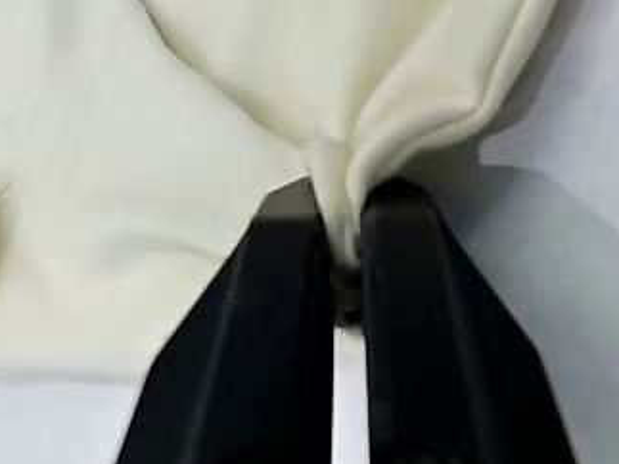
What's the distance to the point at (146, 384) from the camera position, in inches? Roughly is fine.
Around 3 in.
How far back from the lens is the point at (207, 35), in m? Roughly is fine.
0.14 m from the camera.
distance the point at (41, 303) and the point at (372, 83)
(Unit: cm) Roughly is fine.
Straight line: 13 cm.
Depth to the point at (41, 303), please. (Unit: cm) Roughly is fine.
18 cm, roughly.
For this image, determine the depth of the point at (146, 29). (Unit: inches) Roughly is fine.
I'd estimate 6 in.
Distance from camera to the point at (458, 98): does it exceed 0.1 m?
nope
